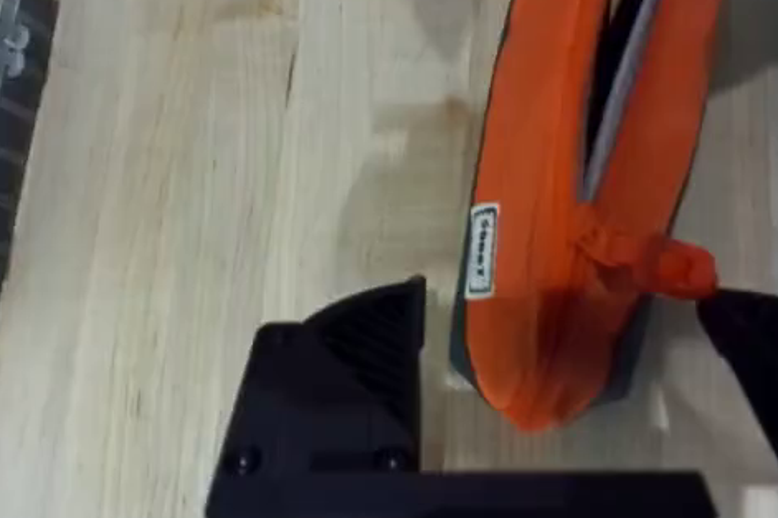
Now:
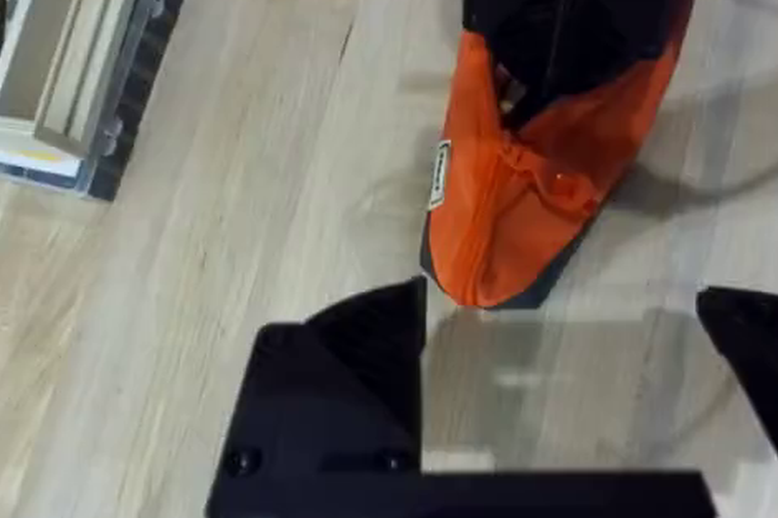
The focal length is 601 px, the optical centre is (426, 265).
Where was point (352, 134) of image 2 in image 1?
[321, 197]
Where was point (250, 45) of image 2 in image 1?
[157, 96]
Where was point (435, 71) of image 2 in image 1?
[421, 101]
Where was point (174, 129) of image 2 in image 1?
[66, 224]
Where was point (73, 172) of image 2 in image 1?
out of view
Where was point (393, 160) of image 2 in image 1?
[385, 225]
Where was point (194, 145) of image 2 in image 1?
[98, 243]
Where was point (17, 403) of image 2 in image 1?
out of view
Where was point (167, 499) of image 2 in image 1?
out of view
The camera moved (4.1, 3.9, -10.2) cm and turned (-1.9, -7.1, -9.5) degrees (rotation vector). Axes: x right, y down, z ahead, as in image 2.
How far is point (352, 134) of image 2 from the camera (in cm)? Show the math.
Same point in image 1: (321, 197)
Lens distortion: small
Corrected for the turn = (321, 197) rotated by (1.9, 7.1, 9.5) degrees = (410, 168)
Shift in x = 410 - 352 = 58 px
Pixels from centre = 410 - 426 = -16 px
Depth = (focal length · move right - pixels from centre · move ahead) / shift = (601 · 4.1 - (-16) · (-10.2)) / 58 = (2464.1 - 163.2) / 58 = 2300.9 / 58 = 39.7 cm
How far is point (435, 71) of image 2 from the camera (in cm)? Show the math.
Same point in image 1: (421, 101)
Lens distortion: small
Corrected for the turn = (421, 101) rotated by (1.9, 7.1, 9.5) degrees = (525, 85)
Shift in x = 525 - 435 = 90 px
Pixels from centre = 525 - 426 = 99 px
Depth = (focal length · move right - pixels from centre · move ahead) / shift = (601 · 4.1 - 99 · (-10.2)) / 90 = (2464.1 - (-1009.8)) / 90 = 3473.9 / 90 = 38.6 cm
